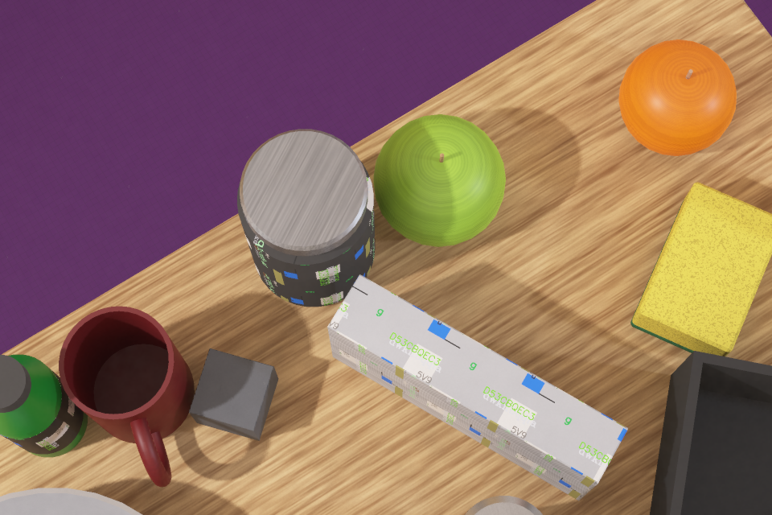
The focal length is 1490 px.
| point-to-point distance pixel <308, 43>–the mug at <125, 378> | 115 centimeters |
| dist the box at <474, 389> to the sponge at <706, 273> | 18 centimeters |
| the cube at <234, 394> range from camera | 90 centimeters |
